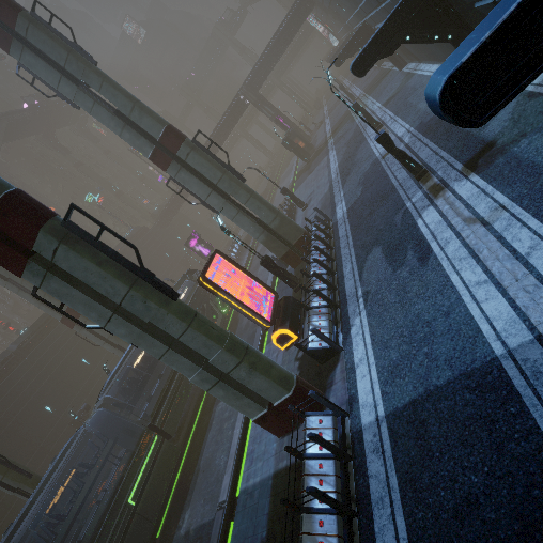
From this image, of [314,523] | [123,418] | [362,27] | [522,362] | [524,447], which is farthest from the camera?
[362,27]

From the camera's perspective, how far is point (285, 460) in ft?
33.8

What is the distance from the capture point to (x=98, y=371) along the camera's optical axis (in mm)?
35675

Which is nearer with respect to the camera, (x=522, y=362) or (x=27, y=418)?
(x=522, y=362)

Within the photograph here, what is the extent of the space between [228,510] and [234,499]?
2.21ft

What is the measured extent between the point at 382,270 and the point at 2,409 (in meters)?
33.5

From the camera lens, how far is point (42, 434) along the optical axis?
95.0ft

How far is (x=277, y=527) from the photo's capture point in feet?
29.2

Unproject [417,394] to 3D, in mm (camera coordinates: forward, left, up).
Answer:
(8002, -3267, -2798)

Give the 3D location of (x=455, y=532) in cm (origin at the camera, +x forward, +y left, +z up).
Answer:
(575, -295, -422)

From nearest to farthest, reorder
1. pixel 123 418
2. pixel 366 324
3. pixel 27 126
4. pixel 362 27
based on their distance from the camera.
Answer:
pixel 366 324 → pixel 123 418 → pixel 362 27 → pixel 27 126

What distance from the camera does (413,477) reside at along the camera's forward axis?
6.89m

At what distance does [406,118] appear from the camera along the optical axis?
67.9ft

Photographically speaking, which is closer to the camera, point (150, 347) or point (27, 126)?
point (150, 347)

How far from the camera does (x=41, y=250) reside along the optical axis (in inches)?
325

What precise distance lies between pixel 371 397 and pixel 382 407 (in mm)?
526

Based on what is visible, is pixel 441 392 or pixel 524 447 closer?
pixel 524 447

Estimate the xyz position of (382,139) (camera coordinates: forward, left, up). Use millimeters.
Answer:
(13728, -4268, 5162)

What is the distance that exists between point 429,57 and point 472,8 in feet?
42.3

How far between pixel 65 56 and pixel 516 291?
1992 centimetres

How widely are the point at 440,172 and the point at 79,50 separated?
17019 mm

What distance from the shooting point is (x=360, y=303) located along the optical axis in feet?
40.4

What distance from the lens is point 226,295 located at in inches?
536
